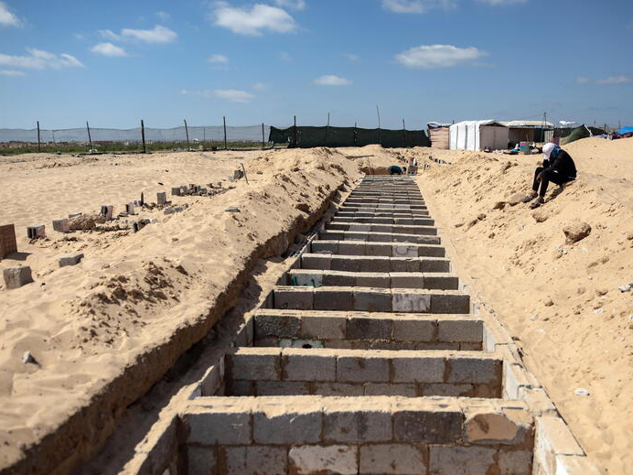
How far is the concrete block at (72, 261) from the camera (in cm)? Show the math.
Edge pixels: (58, 263), (83, 257)
True size across the view ≈ 28.3 cm
Size in the image = √((83 − 58)² + (263 − 257)²) = 26 px
Focal length ≈ 480 px
Depth = focal length × true size ÷ size in the image = 480 × 28.3 ÷ 26 = 522.5 cm
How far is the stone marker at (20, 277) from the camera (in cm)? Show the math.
Edge pixels: (3, 280), (32, 274)
True size across the view ≈ 28.1 cm
Size in the image = √((32 − 3)² + (280 − 274)²) = 30 px
Depth = focal length × true size ÷ size in the image = 480 × 28.1 ÷ 30 = 449.6 cm
